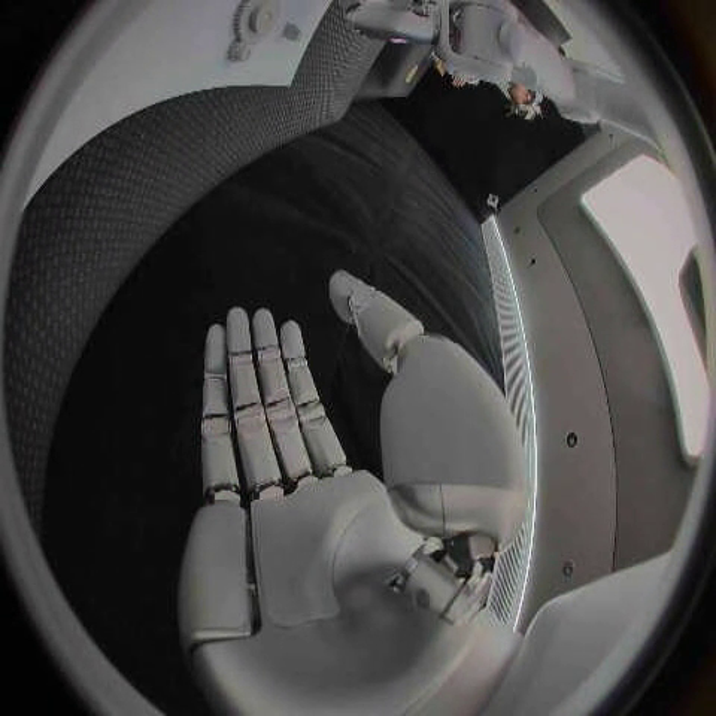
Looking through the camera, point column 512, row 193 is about two hundred one centimetres away.
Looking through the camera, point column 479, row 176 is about two hundred three centimetres away.
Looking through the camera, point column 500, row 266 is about two hundred five centimetres away.
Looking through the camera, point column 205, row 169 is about nineteen centimetres away.
